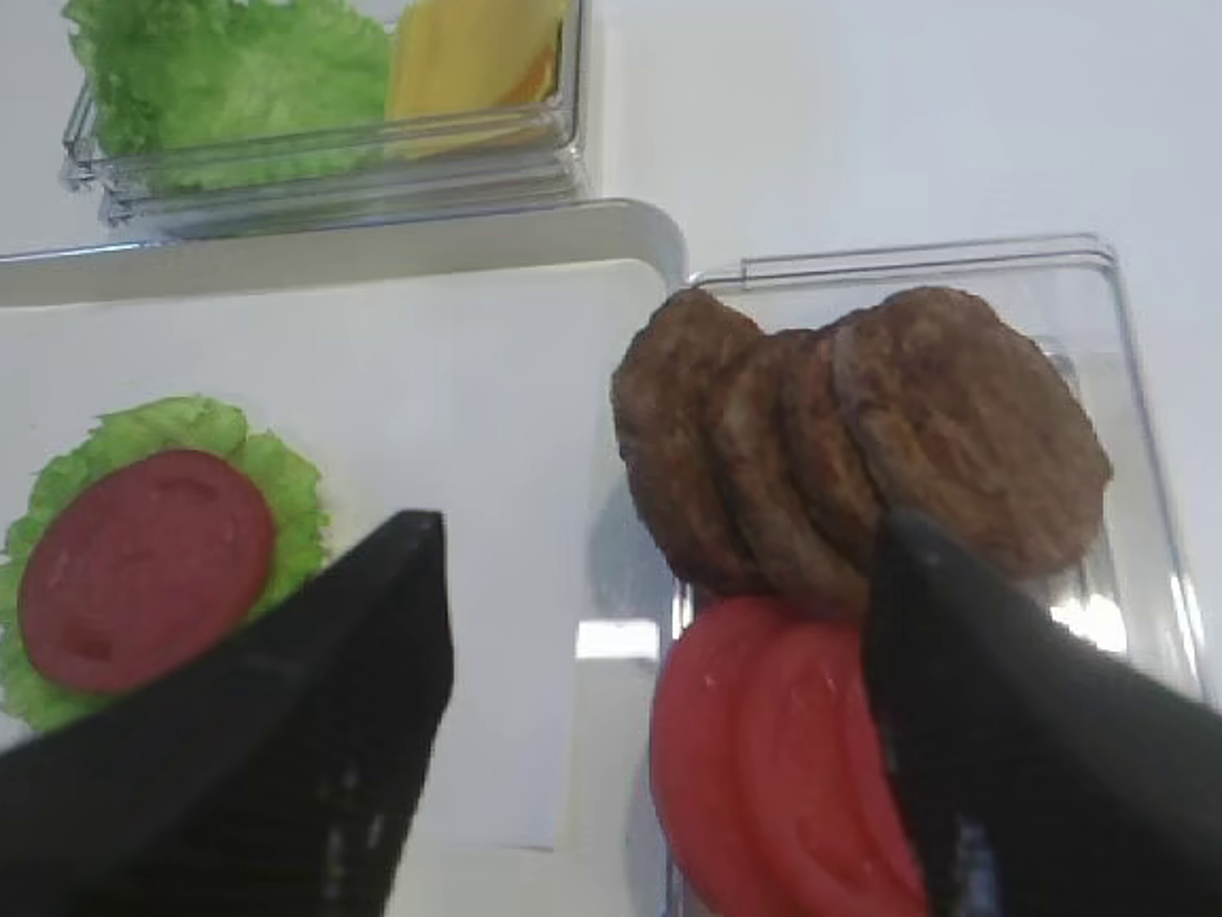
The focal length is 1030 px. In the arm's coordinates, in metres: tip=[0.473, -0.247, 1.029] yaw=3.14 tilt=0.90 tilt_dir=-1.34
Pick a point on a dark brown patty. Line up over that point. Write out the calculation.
Dark brown patty: at (968, 427)
Going straight down, the gripper lands at: (830, 772)
Gap right in the picture ≈ 0.046 m
Gap up in the picture ≈ 0.091 m
Picture right, in the arm's axes = (cos(yaw), sin(yaw)) = (cos(3.14), sin(3.14)) = (-1.000, 0.002)
Picture up, in the arm's axes = (-sin(yaw), cos(yaw)) = (-0.002, -1.000)
Move = gap right × picture right + gap up × picture up = 0.046 × (-1.000, 0.002) + 0.091 × (-0.002, -1.000) = (-0.046, -0.091) m
Target = tip + move = (0.473, -0.247) + (-0.046, -0.091) = (0.427, -0.338) m
Distance to move = √((-0.046)² + (-0.091)²) = 0.102 m
Lined up to begin with (within 0.02 m)? 0.102 ≥ 0.02, so no
